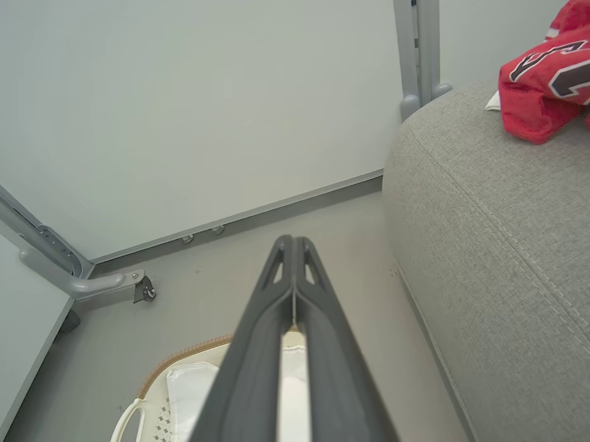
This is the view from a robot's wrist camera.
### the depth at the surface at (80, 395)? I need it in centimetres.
Around 63.4 centimetres.

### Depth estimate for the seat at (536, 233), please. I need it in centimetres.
Around 21.5 centimetres.

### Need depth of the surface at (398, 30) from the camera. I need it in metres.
Around 0.562 metres.

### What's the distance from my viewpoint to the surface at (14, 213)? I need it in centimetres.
Around 70.9 centimetres.

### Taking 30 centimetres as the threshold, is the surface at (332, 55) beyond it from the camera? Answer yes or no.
Yes.

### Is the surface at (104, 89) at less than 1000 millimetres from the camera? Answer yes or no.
Yes.

